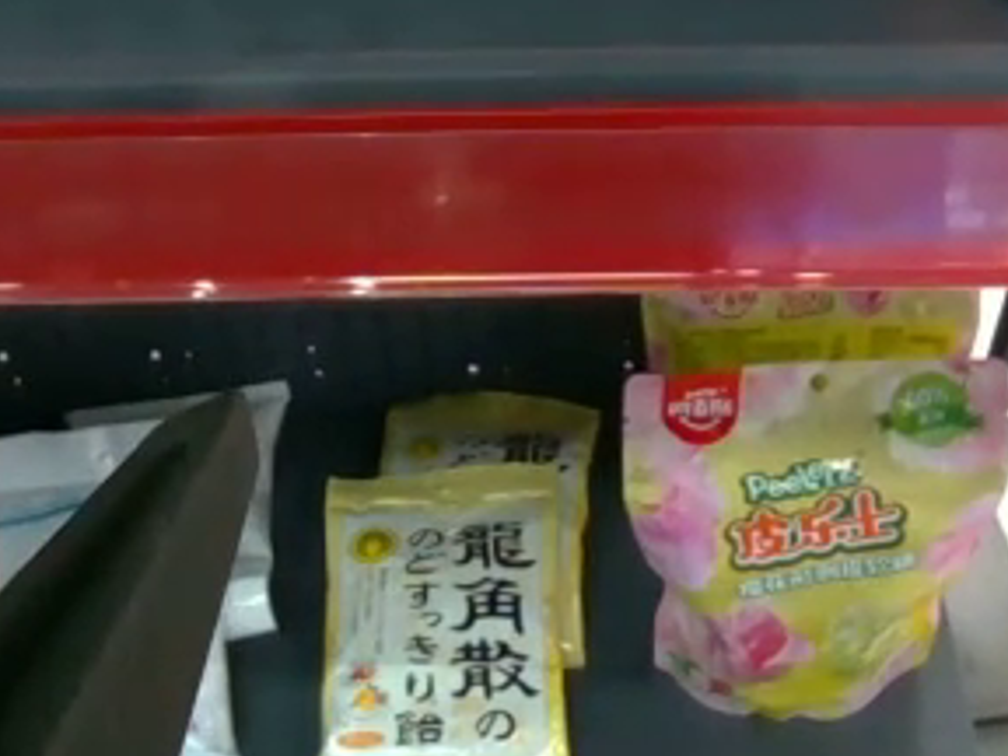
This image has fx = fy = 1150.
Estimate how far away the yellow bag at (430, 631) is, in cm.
63.7
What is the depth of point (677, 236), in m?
0.254
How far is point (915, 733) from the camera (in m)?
0.645
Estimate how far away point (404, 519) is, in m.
0.675
